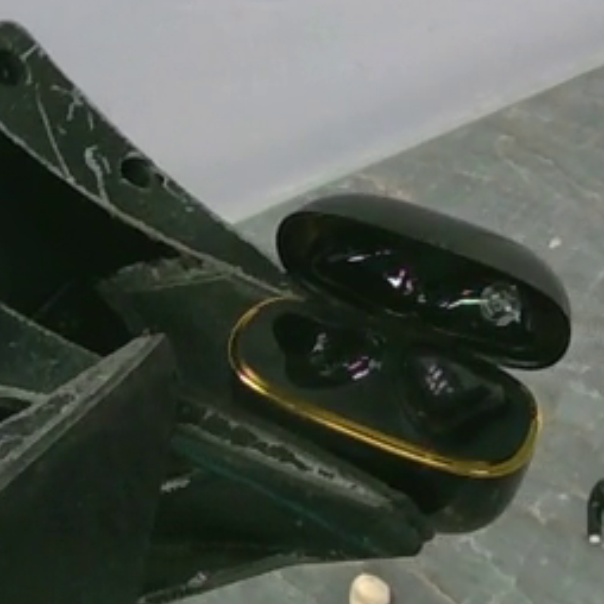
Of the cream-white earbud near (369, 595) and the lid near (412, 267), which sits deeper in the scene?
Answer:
The cream-white earbud.
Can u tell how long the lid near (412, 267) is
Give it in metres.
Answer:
Approx. 0.053m.
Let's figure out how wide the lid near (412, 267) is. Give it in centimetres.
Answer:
Approx. 2.1cm.
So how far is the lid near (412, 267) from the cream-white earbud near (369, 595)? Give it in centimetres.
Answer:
Approx. 30.1cm.
